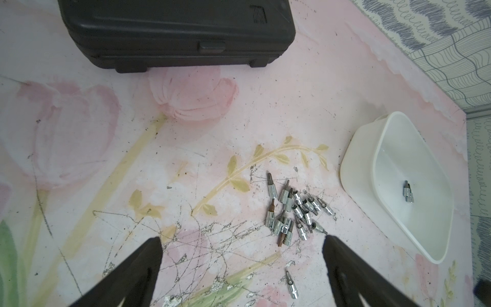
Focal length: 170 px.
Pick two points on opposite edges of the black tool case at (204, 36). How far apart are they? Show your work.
Real size ≈ 21.9 cm
Edge pixels: (71, 36), (294, 36)
Apparent size = 294 − 71 = 223 px
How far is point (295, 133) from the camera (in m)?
0.280
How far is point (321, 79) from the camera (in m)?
0.319
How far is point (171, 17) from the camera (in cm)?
15.3
